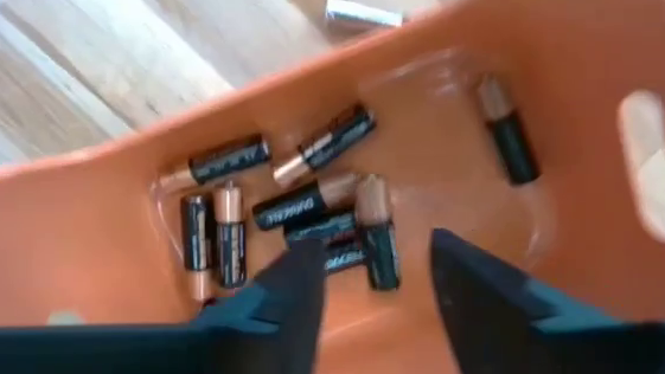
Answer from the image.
the point at <500, 225> depth: 17.4 cm
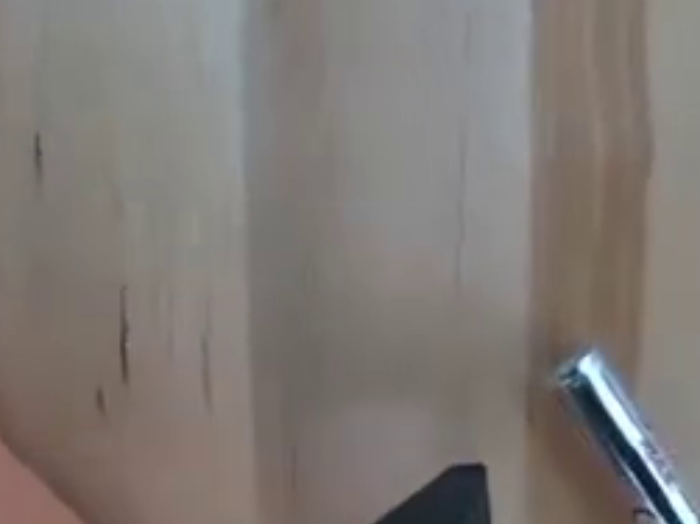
the point at <422, 397> depth: 14.2 cm
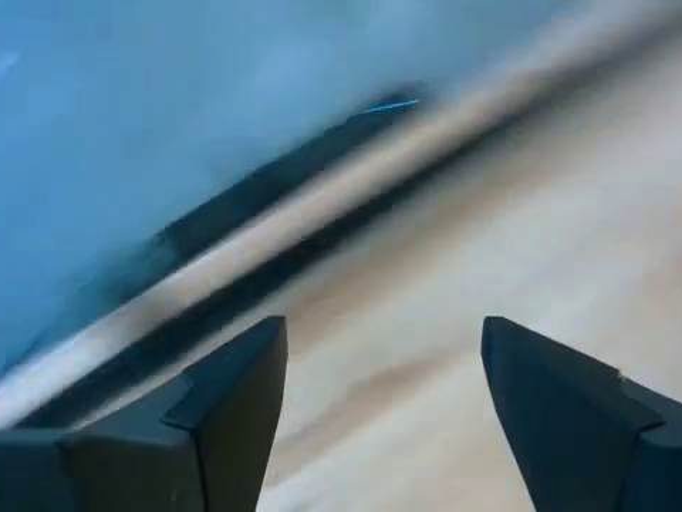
the point at <512, 353> depth: 9.0 cm
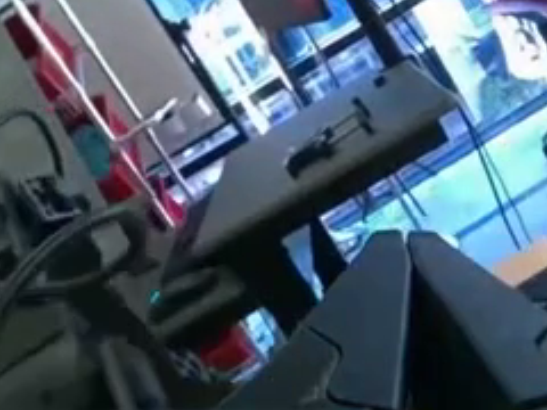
the point at <245, 156> depth: 147.1 cm
